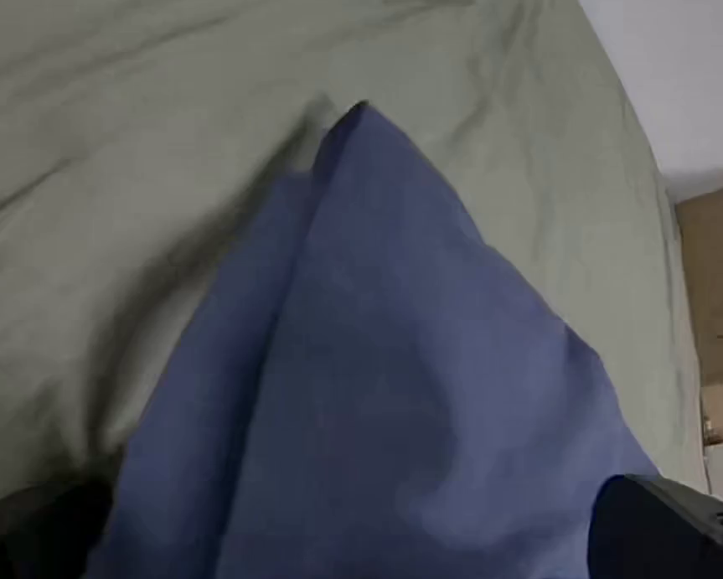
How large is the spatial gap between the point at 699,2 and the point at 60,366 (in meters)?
1.218

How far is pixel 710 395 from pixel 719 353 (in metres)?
0.099

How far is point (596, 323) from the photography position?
0.311 m

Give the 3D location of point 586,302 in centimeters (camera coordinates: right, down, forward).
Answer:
(15.2, 1.0, 30.1)

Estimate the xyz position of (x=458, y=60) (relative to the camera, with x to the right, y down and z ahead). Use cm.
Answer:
(5.3, -12.4, 23.6)

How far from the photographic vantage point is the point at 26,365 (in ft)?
0.232

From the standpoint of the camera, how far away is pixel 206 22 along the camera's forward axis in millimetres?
116

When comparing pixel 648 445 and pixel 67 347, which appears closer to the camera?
pixel 67 347

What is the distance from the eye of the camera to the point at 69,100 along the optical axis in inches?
3.34

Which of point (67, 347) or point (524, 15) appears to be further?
point (524, 15)

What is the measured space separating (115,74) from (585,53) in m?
0.740

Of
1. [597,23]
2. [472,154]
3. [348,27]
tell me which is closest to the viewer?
[348,27]

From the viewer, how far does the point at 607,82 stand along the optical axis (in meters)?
0.725

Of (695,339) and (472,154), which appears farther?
(695,339)

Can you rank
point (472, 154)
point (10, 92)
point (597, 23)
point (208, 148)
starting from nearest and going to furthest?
point (10, 92)
point (208, 148)
point (472, 154)
point (597, 23)

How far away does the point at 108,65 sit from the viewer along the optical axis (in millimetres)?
93

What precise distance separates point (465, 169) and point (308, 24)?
0.315 feet

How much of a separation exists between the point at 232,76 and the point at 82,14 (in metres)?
0.045

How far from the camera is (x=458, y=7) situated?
261 mm

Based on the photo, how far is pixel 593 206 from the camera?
37.8 cm

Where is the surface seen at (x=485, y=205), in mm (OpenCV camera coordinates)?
(58, -39, 214)

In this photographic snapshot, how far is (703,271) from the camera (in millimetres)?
1018
